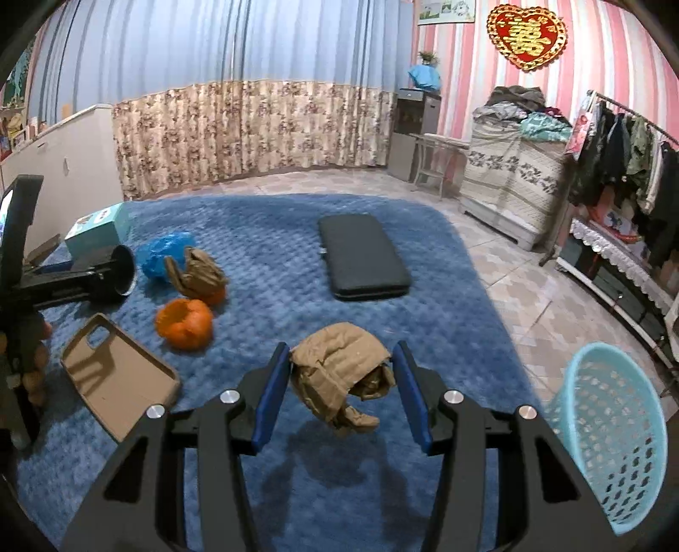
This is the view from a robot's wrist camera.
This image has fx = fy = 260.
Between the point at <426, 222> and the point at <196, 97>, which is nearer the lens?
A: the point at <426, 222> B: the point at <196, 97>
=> A
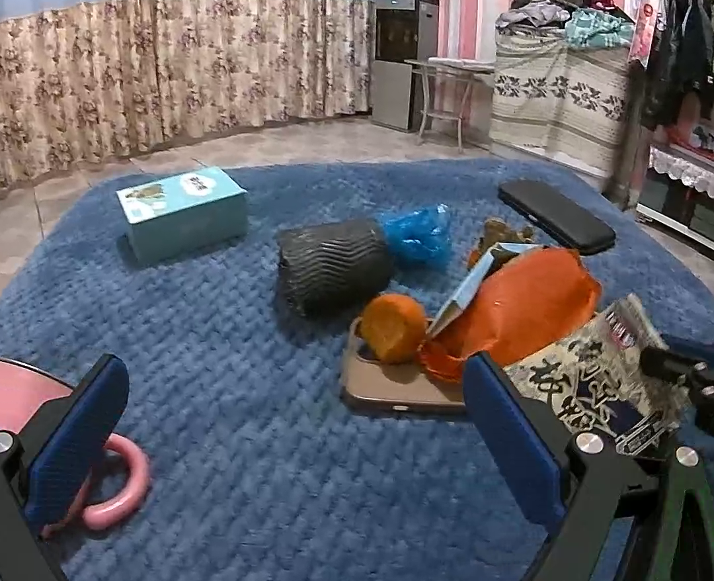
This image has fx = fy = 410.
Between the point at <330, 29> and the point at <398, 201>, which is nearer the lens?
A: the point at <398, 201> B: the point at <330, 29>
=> A
